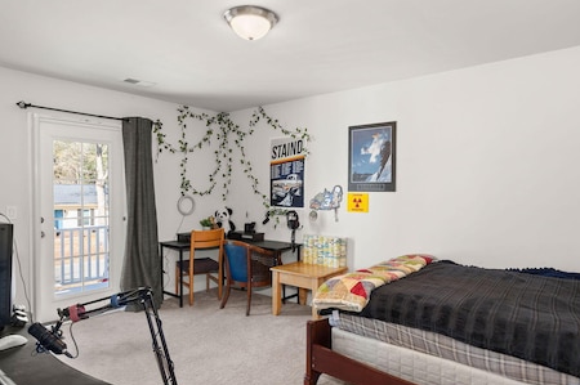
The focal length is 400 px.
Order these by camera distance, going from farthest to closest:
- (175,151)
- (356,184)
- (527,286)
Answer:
(175,151) → (356,184) → (527,286)

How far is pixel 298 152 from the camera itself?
4.74m

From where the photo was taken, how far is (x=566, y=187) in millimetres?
2951

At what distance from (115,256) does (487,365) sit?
3.89 meters

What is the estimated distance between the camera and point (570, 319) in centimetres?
193

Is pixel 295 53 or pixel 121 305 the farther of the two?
pixel 295 53

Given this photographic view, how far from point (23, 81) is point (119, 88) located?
849 mm

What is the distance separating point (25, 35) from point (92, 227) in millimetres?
2070

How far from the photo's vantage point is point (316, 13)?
249 cm

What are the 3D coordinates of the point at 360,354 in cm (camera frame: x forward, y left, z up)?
(253, -46, -106)

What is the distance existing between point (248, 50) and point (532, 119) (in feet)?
7.68

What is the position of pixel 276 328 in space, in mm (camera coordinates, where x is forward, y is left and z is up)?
(3800, 124, -1316)

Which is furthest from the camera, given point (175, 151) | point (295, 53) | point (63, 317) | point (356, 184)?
point (175, 151)

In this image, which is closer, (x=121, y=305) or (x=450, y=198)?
(x=121, y=305)

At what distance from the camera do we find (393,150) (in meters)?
3.91

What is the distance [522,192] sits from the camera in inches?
124

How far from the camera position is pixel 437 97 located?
3.63 metres

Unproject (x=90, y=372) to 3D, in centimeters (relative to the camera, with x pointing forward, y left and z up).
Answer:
(293, 144, -131)

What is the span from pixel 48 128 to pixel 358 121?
3.11 meters

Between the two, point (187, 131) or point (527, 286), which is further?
point (187, 131)

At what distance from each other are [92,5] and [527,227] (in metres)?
3.48

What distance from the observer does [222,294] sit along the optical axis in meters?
4.52

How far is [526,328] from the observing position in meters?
1.93
